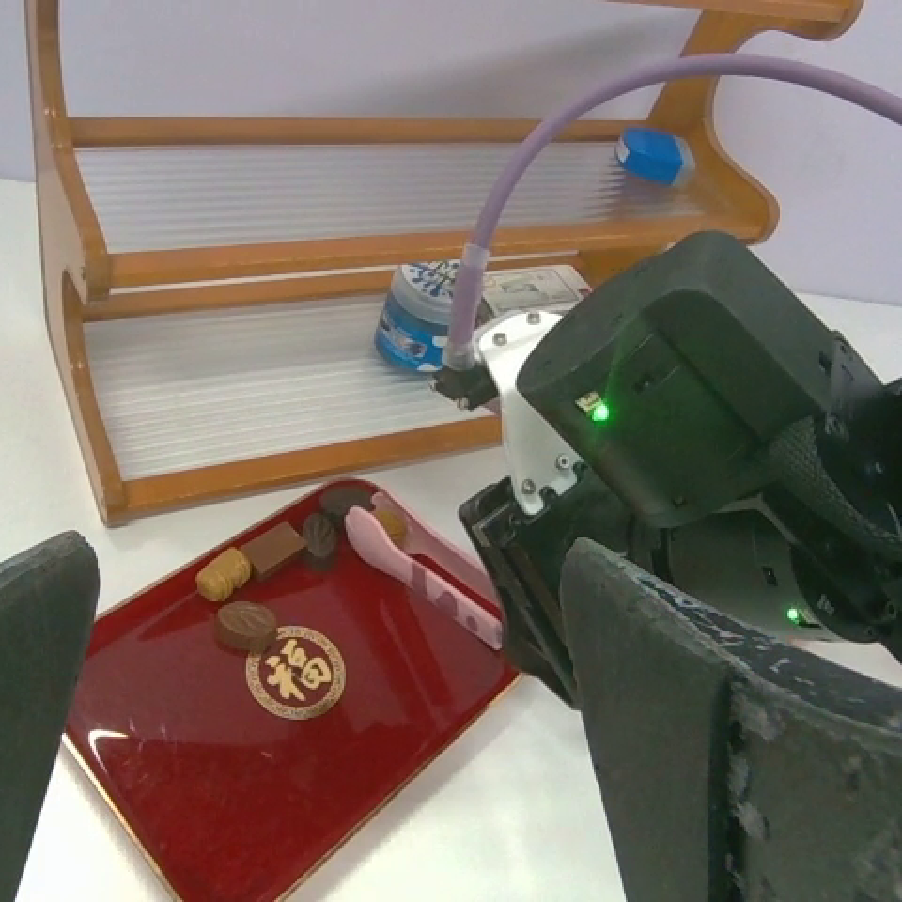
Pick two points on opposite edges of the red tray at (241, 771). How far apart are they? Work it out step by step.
Physical span ≈ 20.0 cm
Opposite edges: (123, 820), (387, 577)
Apparent span = √((387 - 123)² + (820 - 577)²) = 359 px
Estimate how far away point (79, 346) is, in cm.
49.9
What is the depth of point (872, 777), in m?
0.059
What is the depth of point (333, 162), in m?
0.522
